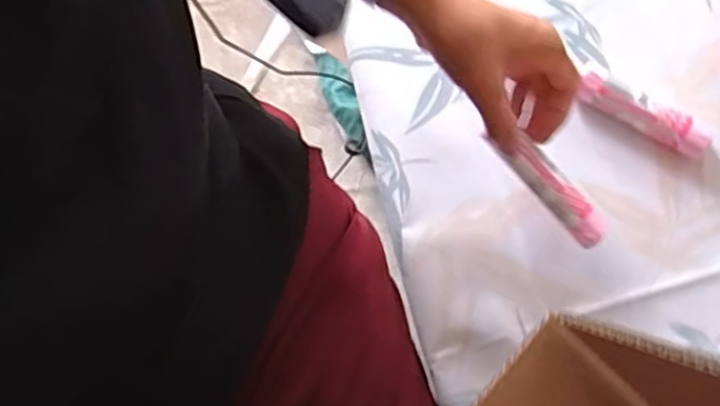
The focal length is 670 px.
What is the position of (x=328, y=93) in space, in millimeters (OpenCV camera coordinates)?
(-52, -179, 1098)

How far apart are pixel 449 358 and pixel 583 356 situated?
0.494 feet

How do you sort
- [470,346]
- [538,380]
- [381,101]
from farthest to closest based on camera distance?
1. [381,101]
2. [470,346]
3. [538,380]

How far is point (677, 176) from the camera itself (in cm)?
53.3

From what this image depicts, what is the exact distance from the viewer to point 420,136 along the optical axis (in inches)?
21.92

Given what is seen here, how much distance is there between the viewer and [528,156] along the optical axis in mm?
470

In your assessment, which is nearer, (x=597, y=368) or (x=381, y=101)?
(x=597, y=368)

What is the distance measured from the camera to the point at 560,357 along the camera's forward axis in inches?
15.05

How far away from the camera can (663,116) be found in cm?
52.2

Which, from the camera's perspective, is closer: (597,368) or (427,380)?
(597,368)

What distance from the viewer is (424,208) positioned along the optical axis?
1.802 ft

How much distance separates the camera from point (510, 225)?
1.770 ft

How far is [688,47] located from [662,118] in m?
0.093

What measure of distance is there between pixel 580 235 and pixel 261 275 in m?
0.228

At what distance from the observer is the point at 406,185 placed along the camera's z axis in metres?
0.554

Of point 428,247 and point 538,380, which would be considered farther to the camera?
point 428,247

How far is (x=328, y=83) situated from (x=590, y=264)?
0.669m

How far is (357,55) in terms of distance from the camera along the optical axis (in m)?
0.588

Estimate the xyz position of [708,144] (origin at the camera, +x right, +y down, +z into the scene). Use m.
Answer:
(0.283, -0.047, 0.518)

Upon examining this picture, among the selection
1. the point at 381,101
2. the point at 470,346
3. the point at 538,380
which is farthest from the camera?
the point at 381,101

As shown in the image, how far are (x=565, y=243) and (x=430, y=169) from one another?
12.5 cm

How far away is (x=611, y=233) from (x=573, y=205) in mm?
76

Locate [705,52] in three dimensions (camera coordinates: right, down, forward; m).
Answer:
(0.305, -0.132, 0.559)
